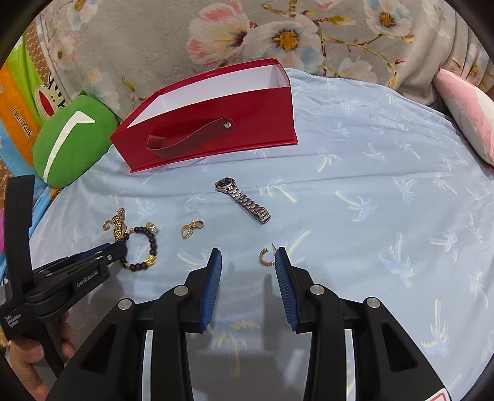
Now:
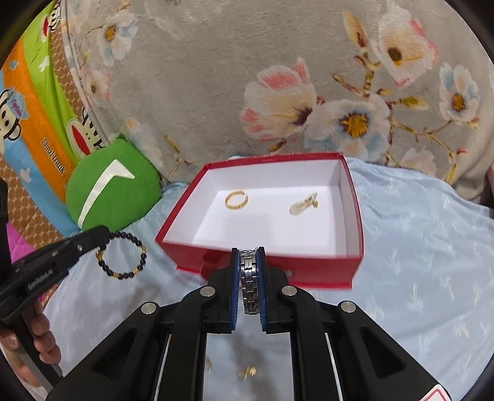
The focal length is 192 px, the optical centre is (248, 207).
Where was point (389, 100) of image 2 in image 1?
[315, 19]
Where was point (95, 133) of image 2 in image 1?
[59, 94]
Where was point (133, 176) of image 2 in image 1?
[93, 121]
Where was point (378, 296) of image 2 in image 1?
[329, 147]
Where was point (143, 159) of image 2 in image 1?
[103, 106]
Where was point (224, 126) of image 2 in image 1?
[173, 58]
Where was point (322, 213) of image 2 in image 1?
hidden
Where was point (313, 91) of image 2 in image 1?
[246, 18]
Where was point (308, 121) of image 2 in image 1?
[244, 42]
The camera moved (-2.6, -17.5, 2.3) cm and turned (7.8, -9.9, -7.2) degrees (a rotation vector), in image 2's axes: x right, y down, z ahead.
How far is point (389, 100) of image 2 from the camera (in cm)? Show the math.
In image 1: (315, 19)
Lens distortion: too large to triangulate
Depth by eye ≈ 27.0 cm
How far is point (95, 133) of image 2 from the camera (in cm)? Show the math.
In image 1: (59, 94)
Lens distortion: too large to triangulate
Depth by eye ≈ 47.8 cm
